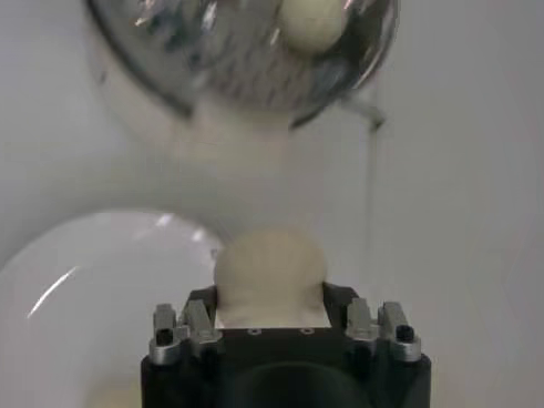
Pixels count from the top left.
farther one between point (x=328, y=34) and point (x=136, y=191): Point (x=136, y=191).
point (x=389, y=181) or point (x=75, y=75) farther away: Point (x=389, y=181).
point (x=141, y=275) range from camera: 42.5 cm.
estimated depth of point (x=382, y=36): 36.0 cm.
